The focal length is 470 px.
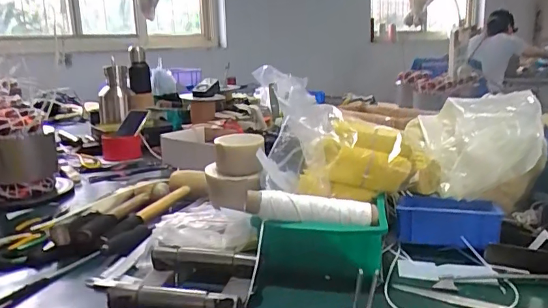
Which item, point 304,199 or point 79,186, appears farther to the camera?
point 79,186

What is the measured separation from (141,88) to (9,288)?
1123 millimetres

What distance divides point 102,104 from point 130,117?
27.4 cm

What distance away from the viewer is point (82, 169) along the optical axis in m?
1.151

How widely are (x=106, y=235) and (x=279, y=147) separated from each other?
29.7 cm

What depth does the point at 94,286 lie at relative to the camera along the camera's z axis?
1.973 feet

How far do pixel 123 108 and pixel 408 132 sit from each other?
957 millimetres

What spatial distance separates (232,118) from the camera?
1.463m

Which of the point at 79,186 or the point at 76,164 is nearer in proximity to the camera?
the point at 79,186

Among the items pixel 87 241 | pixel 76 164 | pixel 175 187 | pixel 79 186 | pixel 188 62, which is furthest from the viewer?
pixel 188 62

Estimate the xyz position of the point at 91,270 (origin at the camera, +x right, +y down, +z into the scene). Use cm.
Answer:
(-25.3, 16.1, 64.9)

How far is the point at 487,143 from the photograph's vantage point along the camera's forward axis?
71.5 cm

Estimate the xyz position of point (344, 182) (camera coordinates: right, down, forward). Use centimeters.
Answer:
(10.5, 4.2, 69.9)

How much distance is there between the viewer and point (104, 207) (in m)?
0.785

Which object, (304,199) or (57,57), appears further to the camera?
(57,57)

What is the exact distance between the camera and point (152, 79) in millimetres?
1748

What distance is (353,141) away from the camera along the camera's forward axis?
2.218ft

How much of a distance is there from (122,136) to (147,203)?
479 mm

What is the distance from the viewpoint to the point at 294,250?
1.993 feet

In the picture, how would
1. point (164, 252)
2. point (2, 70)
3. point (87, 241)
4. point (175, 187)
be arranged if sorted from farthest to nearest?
1. point (2, 70)
2. point (175, 187)
3. point (87, 241)
4. point (164, 252)

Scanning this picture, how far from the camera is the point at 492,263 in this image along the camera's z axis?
24.83 inches

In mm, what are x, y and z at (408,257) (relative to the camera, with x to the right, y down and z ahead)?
(187, 144, 656)

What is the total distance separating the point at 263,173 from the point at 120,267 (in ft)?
0.768
